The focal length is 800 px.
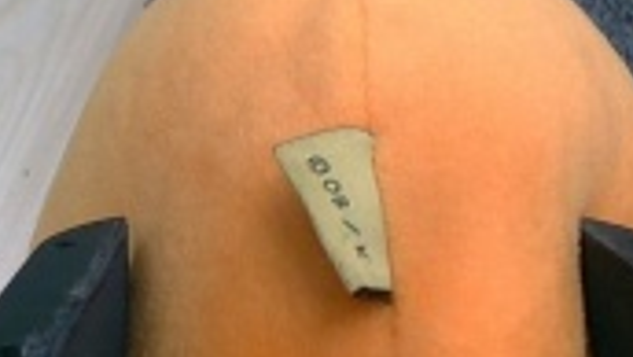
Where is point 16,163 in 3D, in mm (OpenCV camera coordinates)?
(-90, -4, 236)

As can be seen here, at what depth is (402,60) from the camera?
8.7 centimetres

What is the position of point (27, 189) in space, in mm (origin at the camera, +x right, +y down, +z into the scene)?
(-84, 3, 229)

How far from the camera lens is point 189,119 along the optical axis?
0.295ft

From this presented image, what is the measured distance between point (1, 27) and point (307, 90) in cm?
23.0

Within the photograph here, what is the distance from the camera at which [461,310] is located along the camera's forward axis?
78mm

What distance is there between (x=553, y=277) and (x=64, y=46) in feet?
0.764

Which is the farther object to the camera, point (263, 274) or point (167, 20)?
point (167, 20)

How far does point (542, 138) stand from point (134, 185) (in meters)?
0.046

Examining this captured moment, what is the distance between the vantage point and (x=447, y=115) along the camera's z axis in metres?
0.085

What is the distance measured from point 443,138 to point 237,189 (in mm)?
22

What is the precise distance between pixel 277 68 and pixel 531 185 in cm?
3.0

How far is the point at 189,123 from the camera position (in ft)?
0.294

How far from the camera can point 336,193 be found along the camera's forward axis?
0.078 metres

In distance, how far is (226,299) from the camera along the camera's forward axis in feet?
0.270

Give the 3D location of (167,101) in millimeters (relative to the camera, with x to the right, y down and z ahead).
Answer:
(-18, -9, 93)

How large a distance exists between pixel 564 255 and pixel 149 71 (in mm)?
53

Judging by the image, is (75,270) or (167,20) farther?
(167,20)

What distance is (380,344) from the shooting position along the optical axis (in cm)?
7.6

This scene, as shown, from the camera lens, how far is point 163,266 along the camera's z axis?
0.087m
